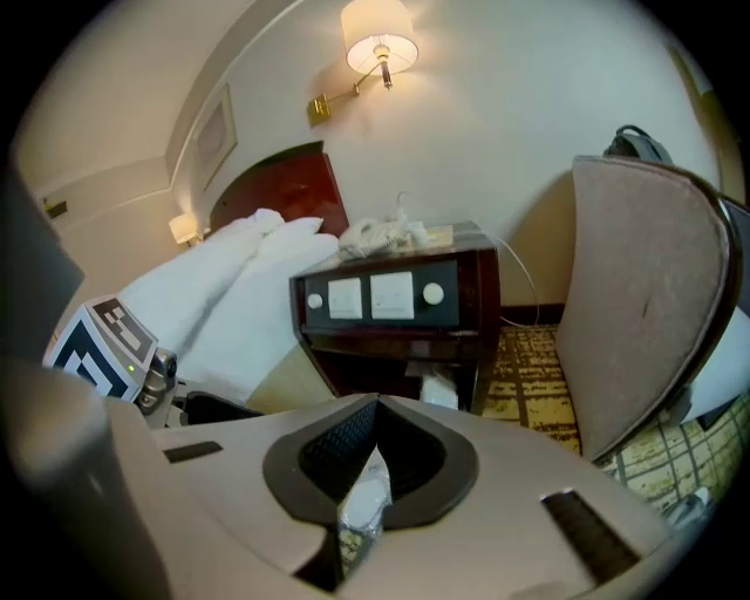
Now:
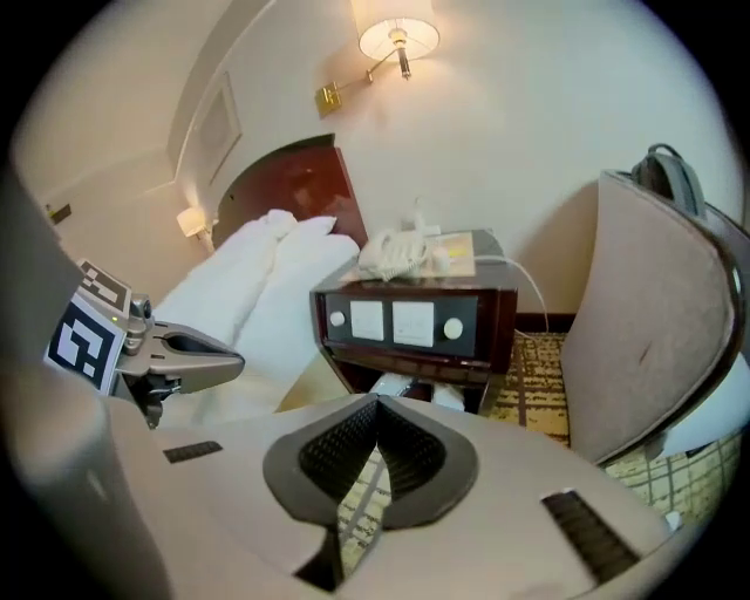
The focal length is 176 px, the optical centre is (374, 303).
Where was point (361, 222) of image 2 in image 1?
[347, 222]
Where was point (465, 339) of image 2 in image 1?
[448, 305]
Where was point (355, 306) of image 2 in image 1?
[333, 286]
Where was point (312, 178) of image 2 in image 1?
[301, 183]
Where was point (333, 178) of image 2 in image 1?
[321, 183]
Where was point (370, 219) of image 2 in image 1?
[356, 219]
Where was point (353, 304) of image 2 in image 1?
[331, 284]
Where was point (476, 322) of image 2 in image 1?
[457, 288]
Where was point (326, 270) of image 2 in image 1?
[309, 262]
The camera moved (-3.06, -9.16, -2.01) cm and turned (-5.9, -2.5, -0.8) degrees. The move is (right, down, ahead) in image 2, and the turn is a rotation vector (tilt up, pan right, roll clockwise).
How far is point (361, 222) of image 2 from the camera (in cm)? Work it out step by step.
Match in image 1: (347, 222)
Lens distortion: small
Corrected for the turn = (347, 222) rotated by (5.9, 2.5, 0.8) degrees = (355, 199)
Parallax in y = 199 - 222 = -23 px
Pixels from centre = 199 - 303 = -104 px
Depth = (focal length * move down - pixels from centre * move ahead) / parallax = (176 * (-9.16) - (-104) * (-2.01)) / (-23) = (-1612.16 - 209.04) / (-23) = -1821.2 / (-23) = 79.2 cm
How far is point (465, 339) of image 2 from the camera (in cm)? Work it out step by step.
Match in image 1: (448, 305)
Lens distortion: too large to triangulate
Estimated depth ~ 31.7 cm
